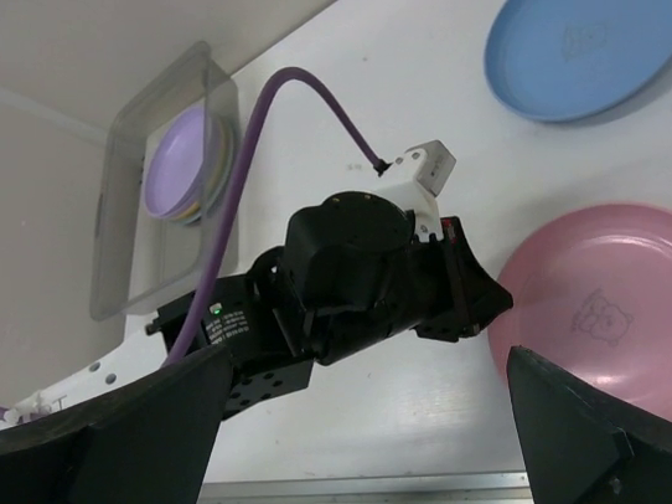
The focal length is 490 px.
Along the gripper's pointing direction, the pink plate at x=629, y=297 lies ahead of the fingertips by 7.2 in.
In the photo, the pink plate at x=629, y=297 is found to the right of the gripper.
